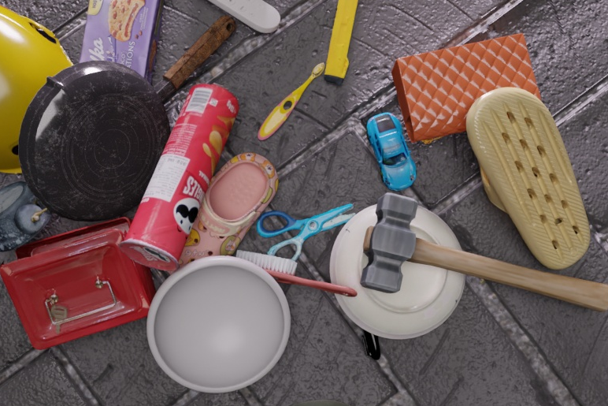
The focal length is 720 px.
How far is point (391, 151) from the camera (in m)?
0.945
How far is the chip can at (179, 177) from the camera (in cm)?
88.5
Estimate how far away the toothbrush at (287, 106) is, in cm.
97.2
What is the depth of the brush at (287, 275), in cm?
92.8
